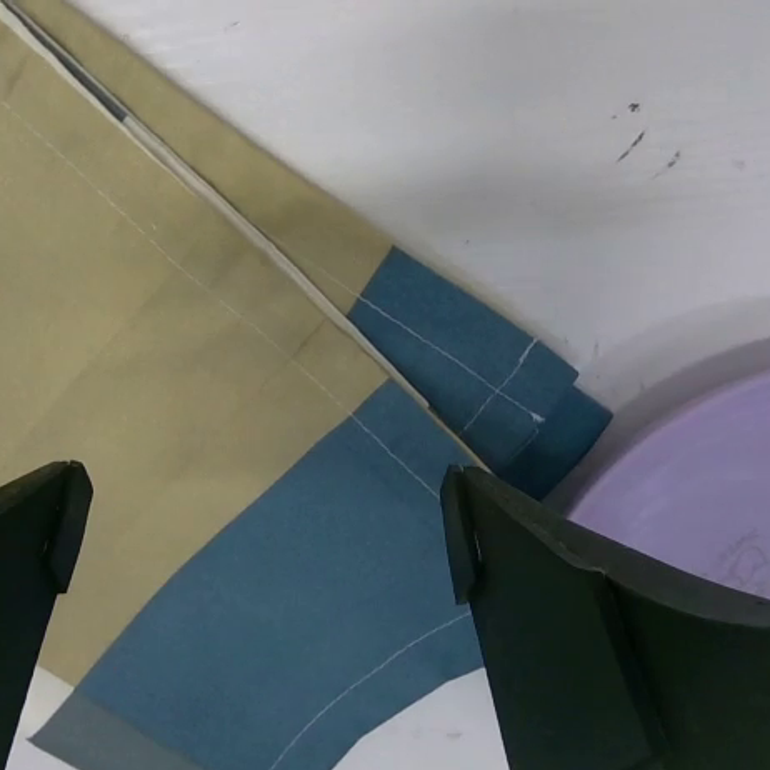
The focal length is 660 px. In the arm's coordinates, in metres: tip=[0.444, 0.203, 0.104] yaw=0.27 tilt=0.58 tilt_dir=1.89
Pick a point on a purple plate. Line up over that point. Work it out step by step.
Purple plate: at (704, 495)
Spot straight below the gripper: (282, 381)
Offset right in the image: about 0.158 m
Offset up in the image: about -0.046 m
Image right, in the arm's axes = (cos(yaw), sin(yaw)) = (cos(0.27), sin(0.27)) = (0.964, 0.267)
Image up, in the arm's axes = (-sin(yaw), cos(yaw)) = (-0.267, 0.964)
Move = offset right * image right + offset up * image up = 0.158 * (0.964, 0.267) + (-0.046) * (-0.267, 0.964) = (0.165, -0.002) m
Goal = tip + move = (0.444, 0.203) + (0.165, -0.002) = (0.609, 0.201) m
Length of the move = sqrt(0.165^2 + (-0.002)^2) = 0.165 m
Lined up already (within 0.02 m)? 0.165 >= 0.02, so no
